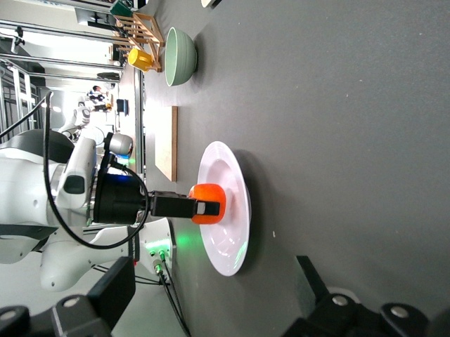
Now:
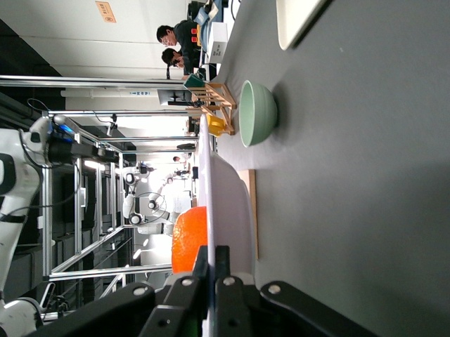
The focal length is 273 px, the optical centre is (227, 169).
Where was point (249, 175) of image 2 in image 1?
[172, 110]
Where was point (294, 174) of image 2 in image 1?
[205, 112]
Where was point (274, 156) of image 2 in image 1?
[192, 97]
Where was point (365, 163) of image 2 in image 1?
[244, 107]
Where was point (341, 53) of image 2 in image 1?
[239, 25]
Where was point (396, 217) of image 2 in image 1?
[253, 141]
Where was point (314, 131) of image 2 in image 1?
[219, 80]
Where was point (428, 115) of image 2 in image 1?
[271, 81]
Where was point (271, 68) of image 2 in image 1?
[194, 18]
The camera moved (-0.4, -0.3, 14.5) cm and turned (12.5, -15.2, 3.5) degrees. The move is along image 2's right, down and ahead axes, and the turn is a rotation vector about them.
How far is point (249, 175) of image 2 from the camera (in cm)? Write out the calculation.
In image 1: (172, 110)
Lens distortion: small
Corrected for the turn = (172, 110) rotated by (-12.5, 15.2, -3.5) degrees = (244, 172)
Parallax in x = 244 - 249 = -5 px, too small to triangulate
Depth: about 71.6 cm
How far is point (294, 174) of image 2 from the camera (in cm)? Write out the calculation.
In image 1: (205, 112)
Lens distortion: small
Corrected for the turn = (205, 112) rotated by (-12.5, 15.2, -3.5) degrees = (276, 172)
Parallax in x = 276 - 294 = -18 px
Pixels from centre = 276 - 227 = 49 px
Depth = (focal length * move right - pixels from centre * move ahead) / parallax = (273 * (-0.4) - 49 * 14.5) / (-18) = (-109.2 - 710.5) / (-18) = -819.7 / (-18) = 45.5 cm
